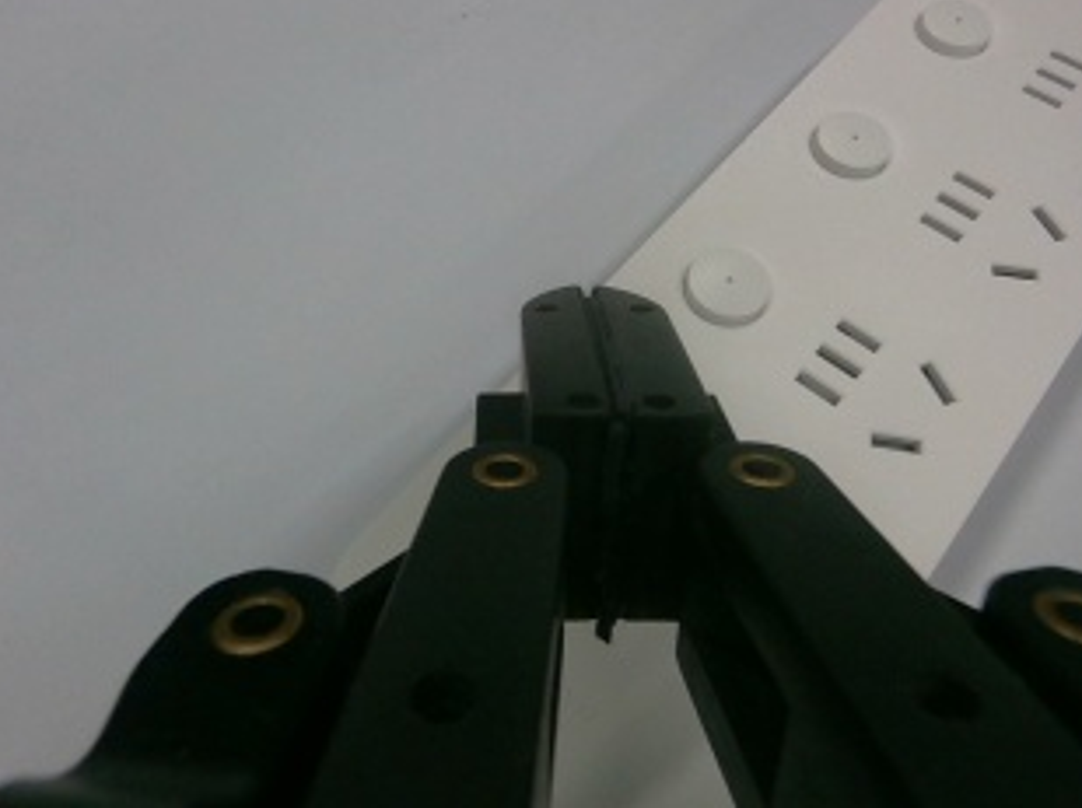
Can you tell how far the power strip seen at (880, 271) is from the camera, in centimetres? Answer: 13.3cm.
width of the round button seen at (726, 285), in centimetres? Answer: 1.4cm.
